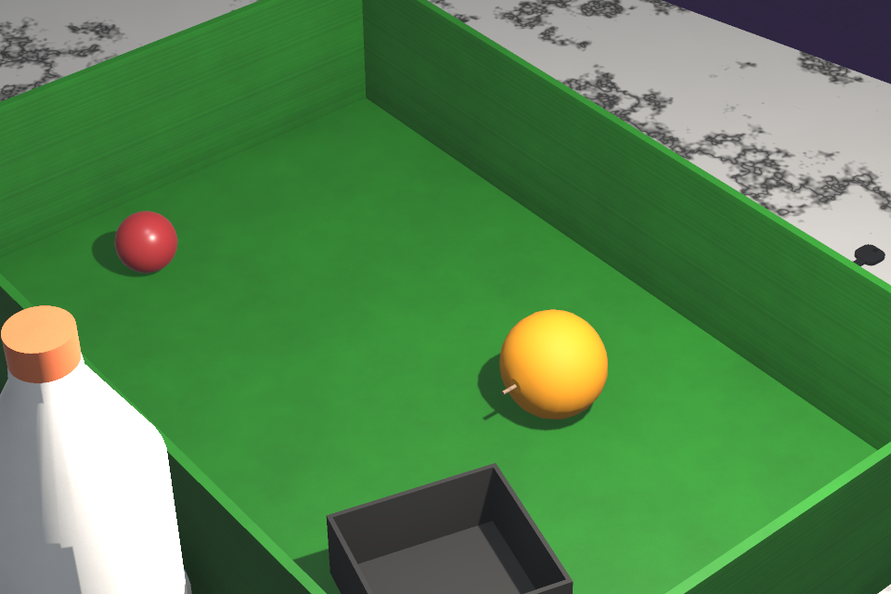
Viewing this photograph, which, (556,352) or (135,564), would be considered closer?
(135,564)

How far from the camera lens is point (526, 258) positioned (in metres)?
1.272

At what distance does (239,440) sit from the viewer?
3.708 ft

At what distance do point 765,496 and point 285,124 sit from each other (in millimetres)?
502

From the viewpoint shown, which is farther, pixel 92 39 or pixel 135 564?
pixel 92 39

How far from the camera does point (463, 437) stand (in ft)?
3.711

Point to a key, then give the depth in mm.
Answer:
(869, 255), 1272 mm

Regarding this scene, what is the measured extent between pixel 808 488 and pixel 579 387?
0.150 m

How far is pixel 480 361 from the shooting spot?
3.894ft

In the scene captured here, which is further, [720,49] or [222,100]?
[720,49]

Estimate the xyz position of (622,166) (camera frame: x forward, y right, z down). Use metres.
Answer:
(1.207, 0.117, -0.086)

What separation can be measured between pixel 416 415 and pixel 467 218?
8.30 inches

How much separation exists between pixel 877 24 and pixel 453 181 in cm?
196.8

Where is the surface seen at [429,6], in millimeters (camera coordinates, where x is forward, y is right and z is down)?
(1313, -12, -210)

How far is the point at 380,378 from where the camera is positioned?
1175mm

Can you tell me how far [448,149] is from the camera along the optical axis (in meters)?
1.368

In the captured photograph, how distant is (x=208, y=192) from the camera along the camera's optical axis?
133.5 cm

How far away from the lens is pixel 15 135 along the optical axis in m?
1.232
